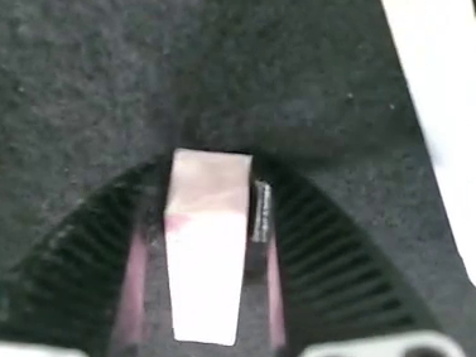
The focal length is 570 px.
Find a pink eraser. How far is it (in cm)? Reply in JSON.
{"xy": [208, 193], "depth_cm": 11.6}
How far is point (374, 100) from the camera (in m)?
0.108
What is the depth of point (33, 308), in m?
0.086
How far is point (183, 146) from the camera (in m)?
0.119
